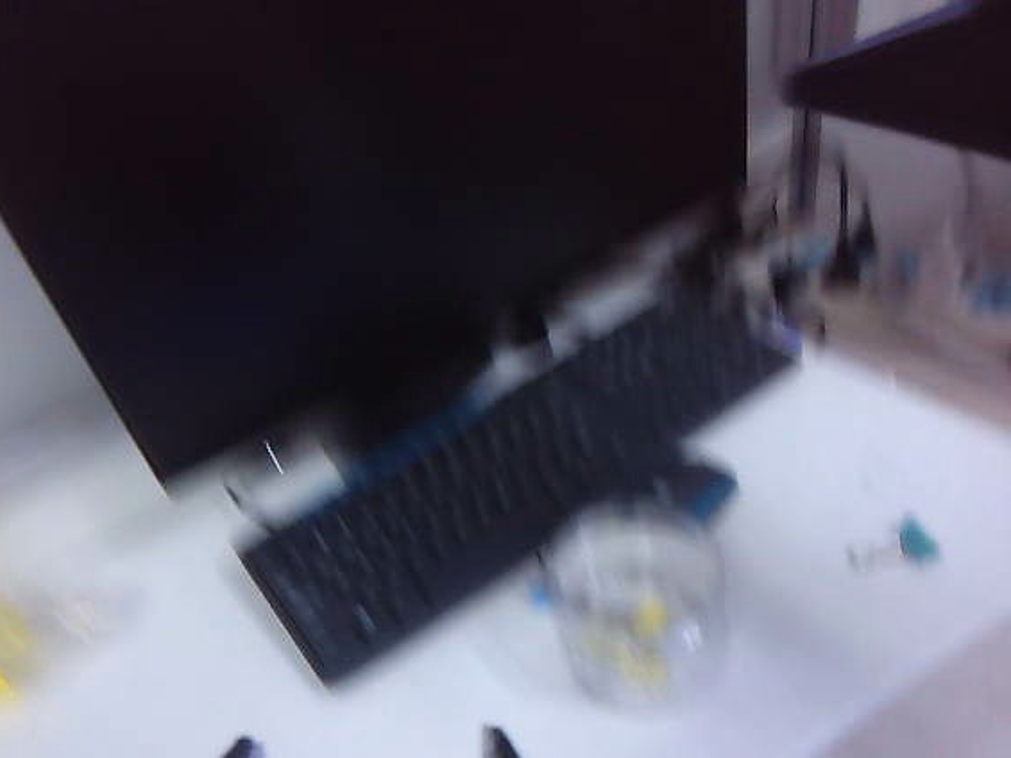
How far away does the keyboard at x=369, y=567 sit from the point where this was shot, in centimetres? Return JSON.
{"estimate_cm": 55}
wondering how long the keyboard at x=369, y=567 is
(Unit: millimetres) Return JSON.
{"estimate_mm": 424}
